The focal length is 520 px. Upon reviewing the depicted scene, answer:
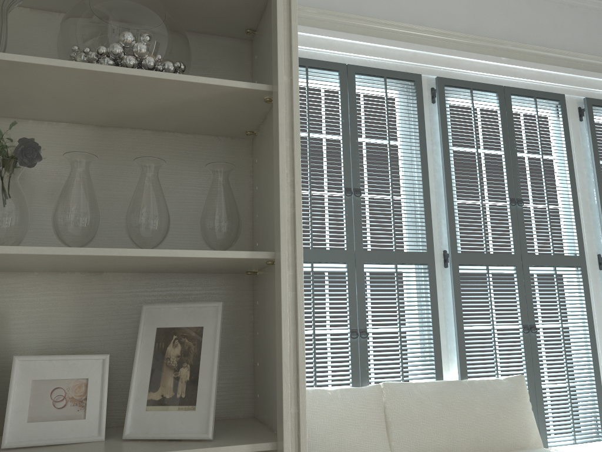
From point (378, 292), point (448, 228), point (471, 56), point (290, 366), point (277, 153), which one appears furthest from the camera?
point (471, 56)

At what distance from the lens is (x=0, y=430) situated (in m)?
1.25

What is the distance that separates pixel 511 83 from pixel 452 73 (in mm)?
396

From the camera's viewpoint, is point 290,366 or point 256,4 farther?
point 256,4

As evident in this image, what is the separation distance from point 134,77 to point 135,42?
88mm

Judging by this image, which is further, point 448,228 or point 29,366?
point 448,228

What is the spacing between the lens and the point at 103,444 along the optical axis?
3.68 ft

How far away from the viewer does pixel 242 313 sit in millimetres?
1471

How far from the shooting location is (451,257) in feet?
8.65

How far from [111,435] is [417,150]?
6.80ft

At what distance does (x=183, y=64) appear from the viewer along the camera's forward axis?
4.29 feet

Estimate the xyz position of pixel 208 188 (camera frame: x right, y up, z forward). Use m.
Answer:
(-0.27, 0.11, 1.51)

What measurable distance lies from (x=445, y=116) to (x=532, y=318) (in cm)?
115

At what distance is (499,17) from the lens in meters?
3.07

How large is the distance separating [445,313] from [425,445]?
26.2 inches

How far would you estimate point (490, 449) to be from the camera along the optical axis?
7.65 ft

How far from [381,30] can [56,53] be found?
1826 mm

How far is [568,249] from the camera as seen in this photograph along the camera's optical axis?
2868 millimetres

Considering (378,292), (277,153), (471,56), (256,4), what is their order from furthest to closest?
(471,56) > (378,292) > (256,4) > (277,153)

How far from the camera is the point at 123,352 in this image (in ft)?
4.46

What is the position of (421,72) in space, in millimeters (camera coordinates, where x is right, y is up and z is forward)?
(655, 838, 2841)

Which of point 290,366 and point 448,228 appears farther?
point 448,228

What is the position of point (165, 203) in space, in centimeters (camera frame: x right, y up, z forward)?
(-34, 6, 129)
